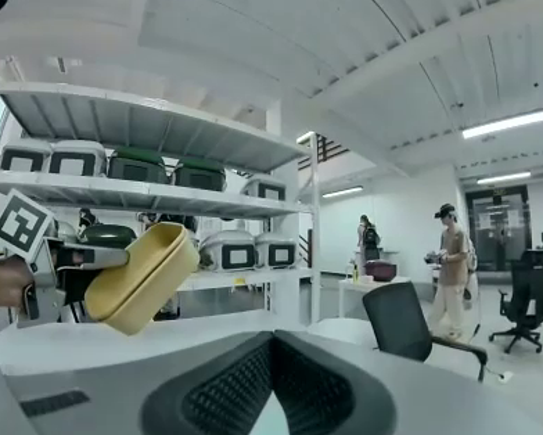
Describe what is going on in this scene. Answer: A bright white room has metal shelves on the left holding rows of grey and green containers, with a yellow container held up in front of them. On the right are black office chairs and a person wearing a headset, with another person further back. The black fingers of a gripper show at the bottom.
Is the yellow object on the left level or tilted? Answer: Tilted
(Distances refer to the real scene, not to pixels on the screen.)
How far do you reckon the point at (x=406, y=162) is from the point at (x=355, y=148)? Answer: Around 152 centimeters.
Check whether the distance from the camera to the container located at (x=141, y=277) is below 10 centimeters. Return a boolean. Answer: false
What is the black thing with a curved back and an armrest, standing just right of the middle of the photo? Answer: It is an office chair.
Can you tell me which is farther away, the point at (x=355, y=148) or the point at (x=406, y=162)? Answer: The point at (x=406, y=162) is further.
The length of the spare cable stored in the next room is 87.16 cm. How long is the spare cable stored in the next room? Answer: 87.16 cm
